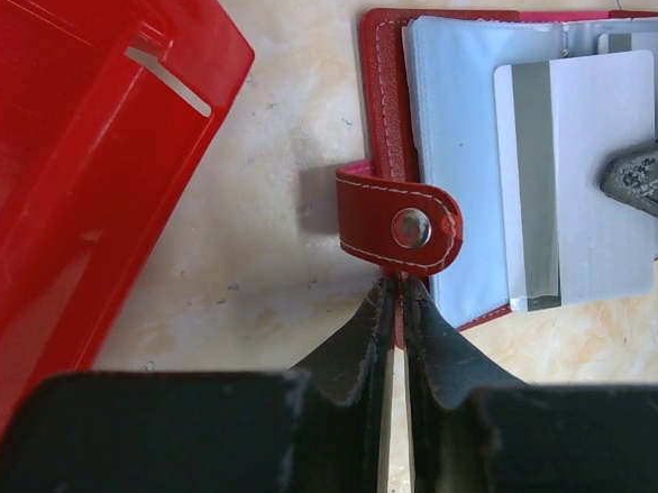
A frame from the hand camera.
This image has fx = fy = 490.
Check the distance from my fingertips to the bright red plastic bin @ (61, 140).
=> 98 millimetres
